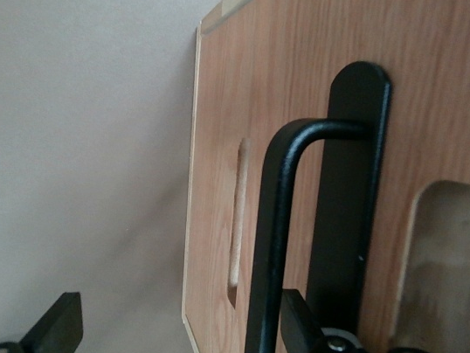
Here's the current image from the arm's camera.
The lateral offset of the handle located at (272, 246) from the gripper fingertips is 3.6 centimetres right.
